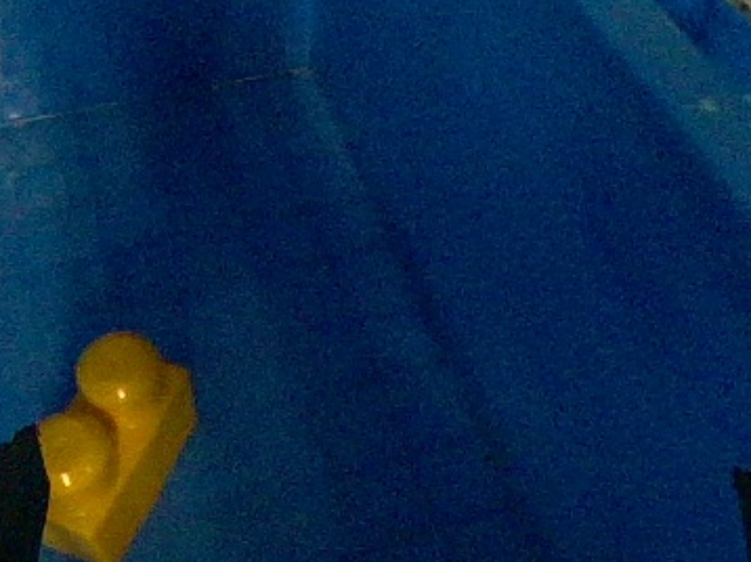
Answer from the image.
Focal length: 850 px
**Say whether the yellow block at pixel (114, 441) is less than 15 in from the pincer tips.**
yes

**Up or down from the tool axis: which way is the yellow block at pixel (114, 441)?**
down

